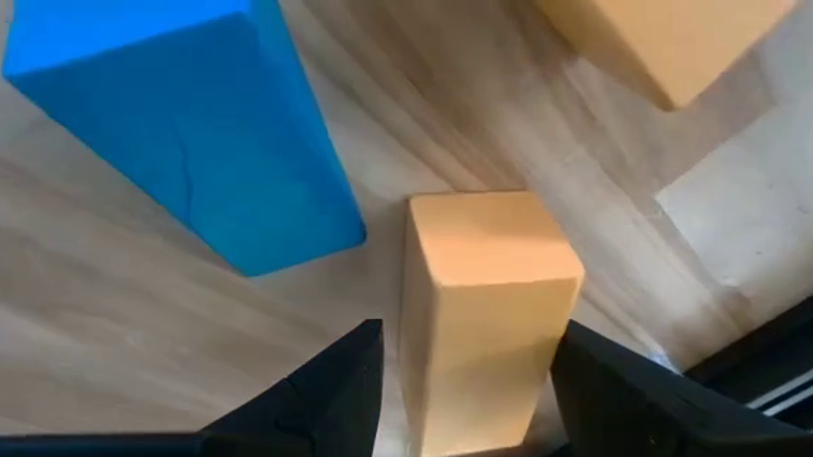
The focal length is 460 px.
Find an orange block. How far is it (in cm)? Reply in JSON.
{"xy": [493, 272], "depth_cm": 8.4}
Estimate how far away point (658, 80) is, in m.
0.063
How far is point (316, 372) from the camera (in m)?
0.078
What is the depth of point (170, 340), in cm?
12.1
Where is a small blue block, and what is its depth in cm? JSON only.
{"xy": [167, 77], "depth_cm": 5.6}
